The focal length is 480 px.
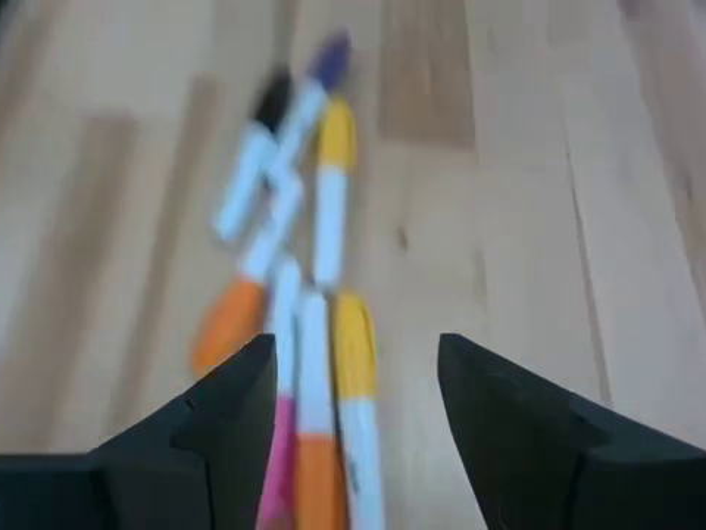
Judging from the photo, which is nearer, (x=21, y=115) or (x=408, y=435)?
(x=408, y=435)

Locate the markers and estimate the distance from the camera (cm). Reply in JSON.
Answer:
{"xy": [312, 354], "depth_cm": 16.3}

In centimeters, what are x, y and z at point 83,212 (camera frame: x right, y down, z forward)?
(-10.9, -2.1, 18.3)

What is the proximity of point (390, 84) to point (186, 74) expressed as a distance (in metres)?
0.097

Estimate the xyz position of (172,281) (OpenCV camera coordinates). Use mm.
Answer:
(-69, 6, 177)

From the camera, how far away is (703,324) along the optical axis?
0.200 metres

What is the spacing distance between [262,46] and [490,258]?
0.149 metres

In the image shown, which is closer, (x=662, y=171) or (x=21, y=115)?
(x=21, y=115)

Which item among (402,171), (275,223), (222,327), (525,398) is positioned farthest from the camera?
(402,171)

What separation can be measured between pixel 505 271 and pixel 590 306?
35 mm

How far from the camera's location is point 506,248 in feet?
0.665

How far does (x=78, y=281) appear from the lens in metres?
0.171

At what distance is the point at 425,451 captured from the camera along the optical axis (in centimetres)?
16.5

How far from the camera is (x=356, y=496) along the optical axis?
0.486 feet

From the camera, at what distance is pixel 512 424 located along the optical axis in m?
0.076

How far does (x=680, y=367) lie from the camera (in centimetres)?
19.1

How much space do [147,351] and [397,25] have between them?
20.1cm

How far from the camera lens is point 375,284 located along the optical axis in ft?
0.616
